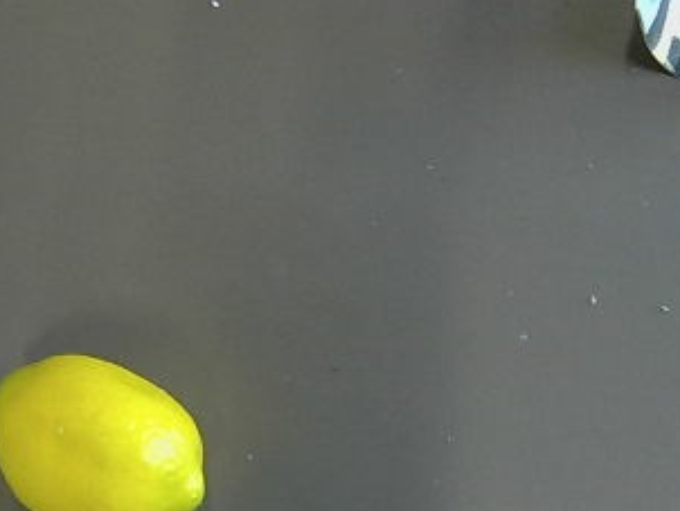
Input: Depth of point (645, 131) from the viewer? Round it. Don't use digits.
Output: forty-one centimetres
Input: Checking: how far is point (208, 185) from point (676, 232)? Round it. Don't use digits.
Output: nineteen centimetres
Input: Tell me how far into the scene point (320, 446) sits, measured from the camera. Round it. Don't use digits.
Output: forty-three centimetres
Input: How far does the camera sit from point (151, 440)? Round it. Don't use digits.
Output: thirty-nine centimetres
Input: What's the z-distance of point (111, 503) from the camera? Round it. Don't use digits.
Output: thirty-nine centimetres
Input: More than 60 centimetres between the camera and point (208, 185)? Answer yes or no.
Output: no
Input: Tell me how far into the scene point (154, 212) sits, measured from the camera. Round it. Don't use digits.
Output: forty-four centimetres
